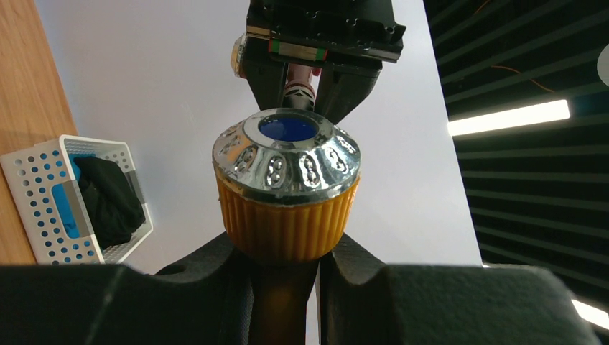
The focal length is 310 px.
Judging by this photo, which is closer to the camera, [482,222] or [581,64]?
[581,64]

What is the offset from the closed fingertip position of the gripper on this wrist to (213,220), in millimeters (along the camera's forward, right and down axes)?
(605, -209, 102)

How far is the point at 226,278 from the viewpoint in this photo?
69 millimetres

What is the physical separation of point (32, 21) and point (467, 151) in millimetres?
2419

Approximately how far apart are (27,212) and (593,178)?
2.207 meters

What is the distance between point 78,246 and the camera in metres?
0.432

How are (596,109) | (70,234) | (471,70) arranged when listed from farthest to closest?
(471,70) > (596,109) > (70,234)

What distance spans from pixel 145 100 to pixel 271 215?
2.471ft

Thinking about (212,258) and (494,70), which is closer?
(212,258)

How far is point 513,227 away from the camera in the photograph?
2063 millimetres

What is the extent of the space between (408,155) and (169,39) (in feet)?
2.231

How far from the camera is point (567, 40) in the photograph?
1.571 meters

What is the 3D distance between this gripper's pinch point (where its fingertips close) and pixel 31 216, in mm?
458

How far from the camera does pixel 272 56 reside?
6.26 inches

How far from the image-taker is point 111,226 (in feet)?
1.763

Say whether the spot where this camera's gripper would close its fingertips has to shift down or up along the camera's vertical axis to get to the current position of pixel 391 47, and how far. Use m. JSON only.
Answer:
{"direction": "up", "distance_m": 0.082}

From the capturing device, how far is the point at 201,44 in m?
0.739

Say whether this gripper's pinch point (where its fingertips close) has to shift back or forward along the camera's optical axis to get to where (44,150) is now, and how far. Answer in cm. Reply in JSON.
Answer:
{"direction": "forward", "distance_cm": 26.8}

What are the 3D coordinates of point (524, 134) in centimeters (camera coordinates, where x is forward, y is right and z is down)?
(185.9, 135.5, -22.3)

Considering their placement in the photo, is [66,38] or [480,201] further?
[480,201]

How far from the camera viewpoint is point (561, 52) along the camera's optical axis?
1.607 m

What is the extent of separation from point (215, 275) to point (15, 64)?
2.211 ft

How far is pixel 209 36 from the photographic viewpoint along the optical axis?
0.744 meters

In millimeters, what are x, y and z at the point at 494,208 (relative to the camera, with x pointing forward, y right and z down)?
(2168, 1364, 269)

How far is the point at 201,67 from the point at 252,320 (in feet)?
2.440

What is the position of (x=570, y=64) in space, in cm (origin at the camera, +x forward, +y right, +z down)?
(156.9, 138.0, -54.5)

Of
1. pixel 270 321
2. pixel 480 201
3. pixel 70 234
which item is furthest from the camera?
pixel 480 201
